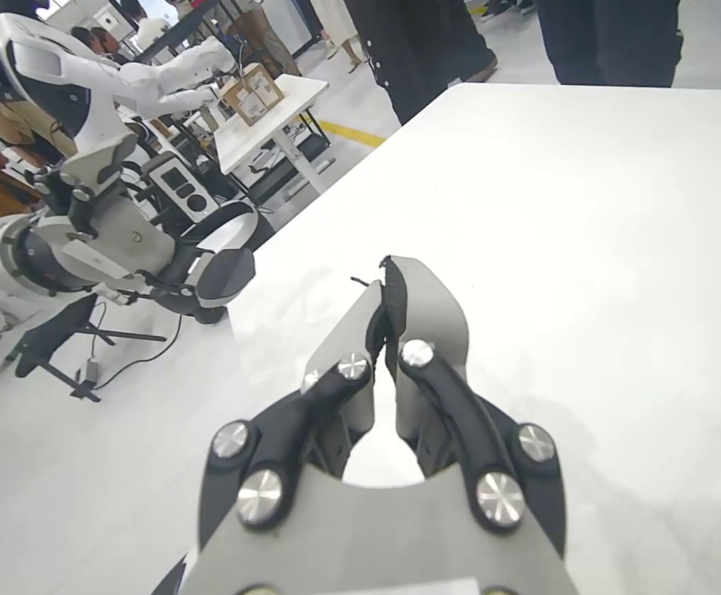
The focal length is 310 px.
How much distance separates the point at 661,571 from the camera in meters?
0.143

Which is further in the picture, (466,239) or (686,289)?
(466,239)

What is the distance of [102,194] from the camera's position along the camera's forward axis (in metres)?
0.251

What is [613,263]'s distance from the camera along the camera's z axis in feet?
0.734

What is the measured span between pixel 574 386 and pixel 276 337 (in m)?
0.349

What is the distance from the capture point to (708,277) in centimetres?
18.2

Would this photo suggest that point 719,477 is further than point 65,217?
No

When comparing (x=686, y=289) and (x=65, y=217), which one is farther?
(x=65, y=217)

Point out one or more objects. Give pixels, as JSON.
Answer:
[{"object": "tie", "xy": [360, 279]}]

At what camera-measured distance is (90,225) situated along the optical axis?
0.818ft

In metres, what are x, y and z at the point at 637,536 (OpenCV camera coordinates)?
(0.152, 0.130, 0.154)

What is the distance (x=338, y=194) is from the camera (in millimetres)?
531

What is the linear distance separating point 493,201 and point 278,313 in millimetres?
322

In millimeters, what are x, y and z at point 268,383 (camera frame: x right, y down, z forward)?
(-105, 101, 398)

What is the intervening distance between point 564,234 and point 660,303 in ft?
0.319

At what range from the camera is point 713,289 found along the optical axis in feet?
0.582

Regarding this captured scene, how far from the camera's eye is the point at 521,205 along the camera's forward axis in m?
0.305

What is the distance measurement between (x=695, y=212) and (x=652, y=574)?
9.80 inches
